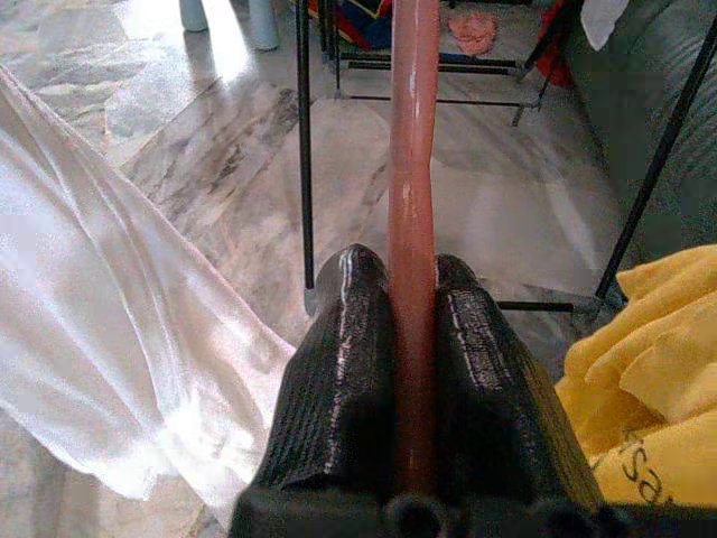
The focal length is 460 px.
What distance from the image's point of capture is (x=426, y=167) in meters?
0.080

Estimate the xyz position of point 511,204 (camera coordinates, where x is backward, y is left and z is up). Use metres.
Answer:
(-0.940, -0.313, 0.124)

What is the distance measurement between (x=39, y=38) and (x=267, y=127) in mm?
709

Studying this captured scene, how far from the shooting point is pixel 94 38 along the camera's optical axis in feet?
3.988

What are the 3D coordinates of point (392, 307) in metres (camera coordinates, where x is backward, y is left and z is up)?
(-0.073, -0.005, -0.007)

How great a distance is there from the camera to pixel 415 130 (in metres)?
0.080

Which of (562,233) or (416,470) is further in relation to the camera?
(562,233)

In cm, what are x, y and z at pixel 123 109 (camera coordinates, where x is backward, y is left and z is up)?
(-107.6, 56.0, 36.8)

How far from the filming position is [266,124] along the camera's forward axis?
1.060m

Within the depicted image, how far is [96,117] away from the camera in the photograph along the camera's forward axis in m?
1.059

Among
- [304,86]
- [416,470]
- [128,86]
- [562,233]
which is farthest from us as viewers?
[128,86]

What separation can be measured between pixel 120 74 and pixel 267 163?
0.500m

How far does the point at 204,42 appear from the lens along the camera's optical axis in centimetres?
122.3

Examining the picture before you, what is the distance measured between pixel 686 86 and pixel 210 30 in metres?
1.139

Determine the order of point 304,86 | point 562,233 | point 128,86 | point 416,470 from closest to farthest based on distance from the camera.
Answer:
point 416,470 < point 304,86 < point 562,233 < point 128,86

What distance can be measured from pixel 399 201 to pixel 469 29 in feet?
4.280

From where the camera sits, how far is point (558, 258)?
2.879 ft

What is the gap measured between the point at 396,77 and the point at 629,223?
785 mm

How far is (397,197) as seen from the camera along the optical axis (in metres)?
0.079

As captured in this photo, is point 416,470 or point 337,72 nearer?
point 416,470

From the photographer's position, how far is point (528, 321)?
79.8 cm

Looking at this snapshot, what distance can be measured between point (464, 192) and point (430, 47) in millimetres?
901

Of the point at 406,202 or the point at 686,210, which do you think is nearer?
the point at 406,202
